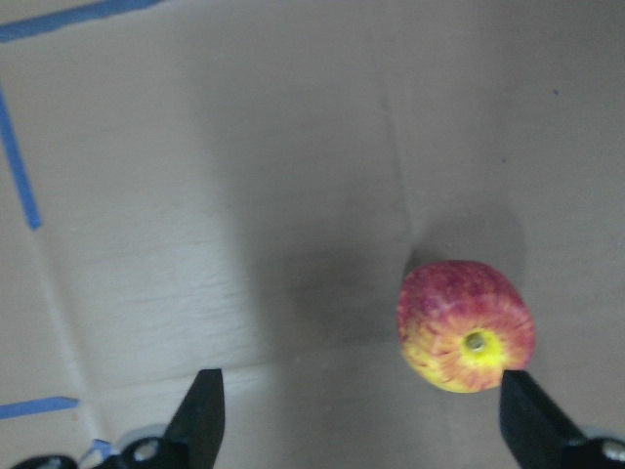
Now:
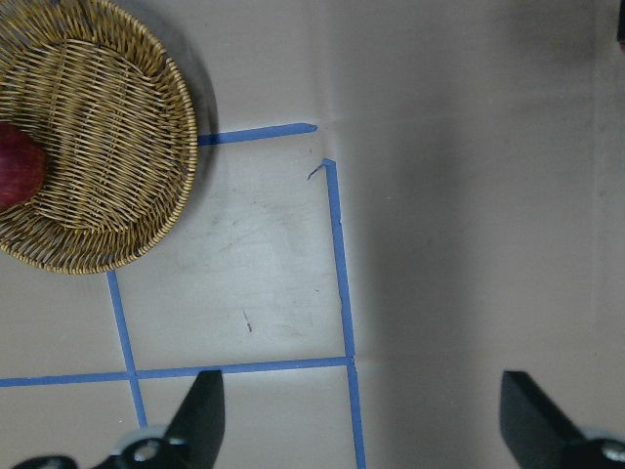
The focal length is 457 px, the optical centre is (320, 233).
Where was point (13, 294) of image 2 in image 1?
out of view
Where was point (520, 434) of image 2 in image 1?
on the gripper
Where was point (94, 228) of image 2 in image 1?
out of view
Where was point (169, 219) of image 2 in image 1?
out of view
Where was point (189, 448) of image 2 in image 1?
on the gripper
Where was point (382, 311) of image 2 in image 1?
out of view
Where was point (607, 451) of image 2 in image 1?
on the gripper
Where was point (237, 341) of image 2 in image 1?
out of view
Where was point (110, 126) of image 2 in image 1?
out of view
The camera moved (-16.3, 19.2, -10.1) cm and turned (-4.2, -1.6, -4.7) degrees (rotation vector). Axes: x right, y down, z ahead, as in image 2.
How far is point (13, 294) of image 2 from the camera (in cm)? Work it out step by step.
In image 1: out of view, so can't triangulate
Depth ≈ 48.3 cm
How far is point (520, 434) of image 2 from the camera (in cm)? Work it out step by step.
In image 1: it moves with the camera, so can't triangulate
Depth ≈ 12.0 cm
